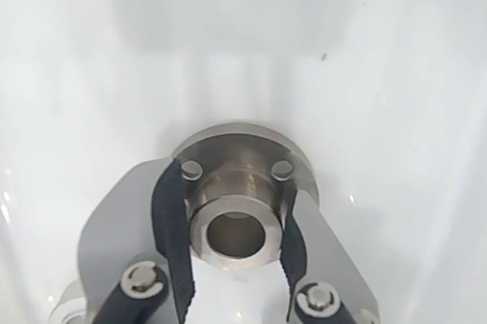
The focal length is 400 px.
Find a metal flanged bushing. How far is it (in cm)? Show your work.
Pixel: (236, 229)
Edges: (236, 122), (263, 264)
Size in pixels = √((263 − 236)² + (264 − 122)²) = 145 px
Real size ≈ 4.8 cm
Depth = focal length × real size ÷ size in pixels = 400 × 4.8 ÷ 145 = 13.2 cm
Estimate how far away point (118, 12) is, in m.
0.12
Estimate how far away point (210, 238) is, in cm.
13.0
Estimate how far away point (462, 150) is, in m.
0.13
